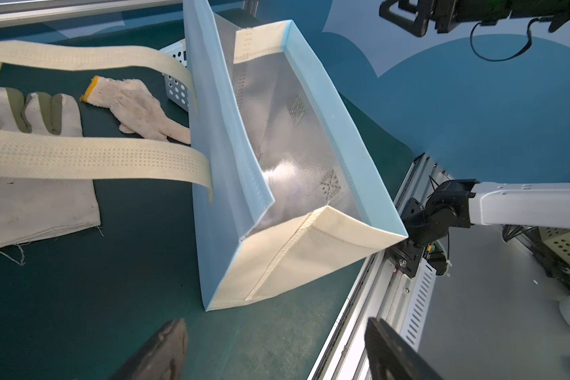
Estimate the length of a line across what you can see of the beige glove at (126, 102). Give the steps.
Physical size: about 17.2 cm
Edges: (94, 77), (170, 137)
Apparent size = sqrt((170 - 94)^2 + (137 - 77)^2) = 97 px
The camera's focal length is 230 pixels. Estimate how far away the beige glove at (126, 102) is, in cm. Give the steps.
Distance from the camera = focal length * physical size / apparent size = 230 * 17.2 / 97 = 40.8 cm
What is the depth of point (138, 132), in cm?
39.5
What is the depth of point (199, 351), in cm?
29.3
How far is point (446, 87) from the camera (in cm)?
59.3
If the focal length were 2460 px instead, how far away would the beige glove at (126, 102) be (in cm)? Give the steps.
Distance from the camera = focal length * physical size / apparent size = 2460 * 17.2 / 97 = 436.2 cm
